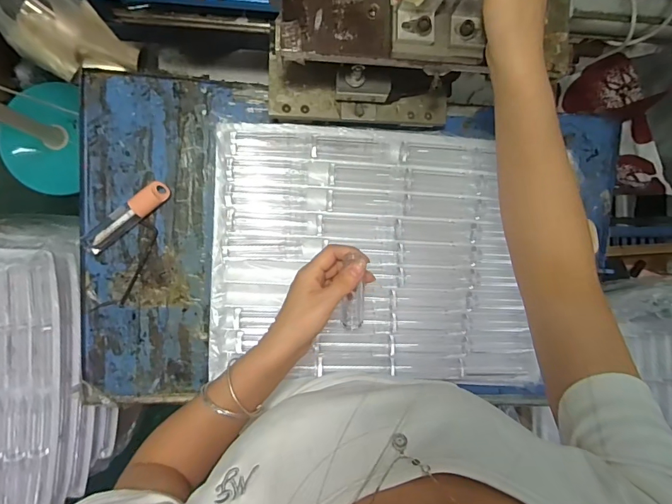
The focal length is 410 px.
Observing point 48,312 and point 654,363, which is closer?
point 48,312

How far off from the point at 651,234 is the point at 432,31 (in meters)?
0.729

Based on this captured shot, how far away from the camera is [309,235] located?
1.556 ft

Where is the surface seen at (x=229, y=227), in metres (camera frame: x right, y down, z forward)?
(-0.121, -0.027, 0.464)

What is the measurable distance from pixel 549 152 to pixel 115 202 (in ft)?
1.512

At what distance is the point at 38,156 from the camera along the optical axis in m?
1.082

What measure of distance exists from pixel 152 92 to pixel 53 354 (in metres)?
0.416

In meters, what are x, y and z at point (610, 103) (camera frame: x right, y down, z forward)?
(0.373, -0.202, 0.558)

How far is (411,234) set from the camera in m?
0.490

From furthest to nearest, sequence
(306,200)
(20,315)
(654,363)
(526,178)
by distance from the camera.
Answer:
(654,363)
(20,315)
(306,200)
(526,178)

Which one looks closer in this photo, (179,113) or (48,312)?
(179,113)

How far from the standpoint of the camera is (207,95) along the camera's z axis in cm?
48.8

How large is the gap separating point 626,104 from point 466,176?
25.3 centimetres

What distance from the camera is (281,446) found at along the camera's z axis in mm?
250

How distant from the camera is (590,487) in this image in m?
0.223

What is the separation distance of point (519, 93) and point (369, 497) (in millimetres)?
292

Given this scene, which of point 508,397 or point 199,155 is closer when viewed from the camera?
point 199,155

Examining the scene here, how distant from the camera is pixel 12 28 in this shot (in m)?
0.473

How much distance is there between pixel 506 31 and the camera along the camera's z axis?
292 millimetres

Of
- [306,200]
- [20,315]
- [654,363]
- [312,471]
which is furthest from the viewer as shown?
[654,363]

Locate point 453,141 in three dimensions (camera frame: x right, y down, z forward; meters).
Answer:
(0.139, -0.131, 0.485)

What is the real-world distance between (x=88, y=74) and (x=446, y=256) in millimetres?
463

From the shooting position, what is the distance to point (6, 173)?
1040 millimetres
